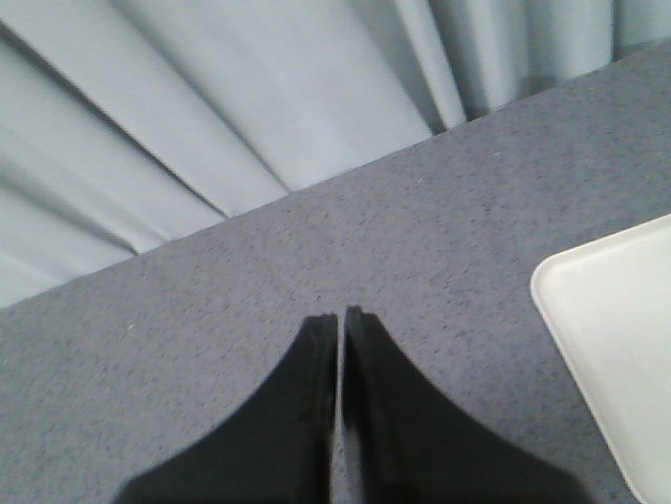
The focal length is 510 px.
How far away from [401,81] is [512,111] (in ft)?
0.44

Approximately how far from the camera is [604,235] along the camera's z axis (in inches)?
18.48

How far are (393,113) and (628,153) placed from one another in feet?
0.78

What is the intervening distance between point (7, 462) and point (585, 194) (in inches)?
26.94

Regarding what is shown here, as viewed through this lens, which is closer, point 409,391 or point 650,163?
point 409,391

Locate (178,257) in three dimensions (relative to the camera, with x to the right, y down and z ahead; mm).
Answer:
(-202, 37, 660)

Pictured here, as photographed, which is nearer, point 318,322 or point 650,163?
point 318,322

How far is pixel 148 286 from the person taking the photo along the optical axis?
0.65 m

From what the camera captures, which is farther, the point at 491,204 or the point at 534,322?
the point at 491,204

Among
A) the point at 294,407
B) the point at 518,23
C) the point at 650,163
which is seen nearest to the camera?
the point at 294,407

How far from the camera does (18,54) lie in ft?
1.48

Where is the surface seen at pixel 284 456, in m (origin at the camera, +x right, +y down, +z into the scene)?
(-0.006, 0.028, 0.064)

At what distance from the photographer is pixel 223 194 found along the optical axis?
623mm

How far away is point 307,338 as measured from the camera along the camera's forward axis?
0.10 meters

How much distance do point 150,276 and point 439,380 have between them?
1.293 ft

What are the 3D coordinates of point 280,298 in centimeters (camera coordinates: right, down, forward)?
(-6.2, 7.7, 56.7)

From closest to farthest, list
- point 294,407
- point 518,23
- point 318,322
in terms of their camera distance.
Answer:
1. point 294,407
2. point 318,322
3. point 518,23

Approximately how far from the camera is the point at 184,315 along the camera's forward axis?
60.5cm

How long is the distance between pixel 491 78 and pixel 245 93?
273 millimetres

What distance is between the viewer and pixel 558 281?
46.0 cm

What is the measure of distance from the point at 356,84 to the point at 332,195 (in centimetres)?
14.0

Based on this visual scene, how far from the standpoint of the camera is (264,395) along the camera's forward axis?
0.08 m

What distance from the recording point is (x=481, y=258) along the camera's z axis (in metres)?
0.50
